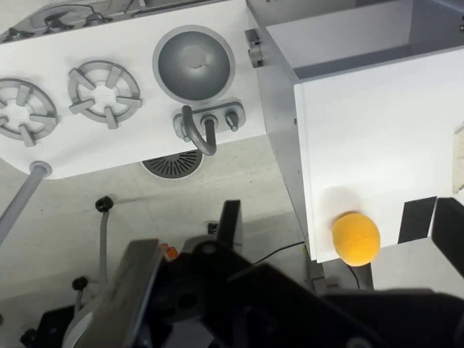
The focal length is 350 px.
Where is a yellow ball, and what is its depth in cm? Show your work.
Pixel: (355, 239)
Opposite edges: (355, 212), (355, 266)
Size in pixels = 266 - 212 = 54 px
Real size: about 7.2 cm
Depth = focal length * real size / size in pixels = 350 * 7.2 / 54 = 46.7 cm
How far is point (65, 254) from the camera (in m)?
1.549
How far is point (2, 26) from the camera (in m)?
1.033
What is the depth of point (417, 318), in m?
0.088
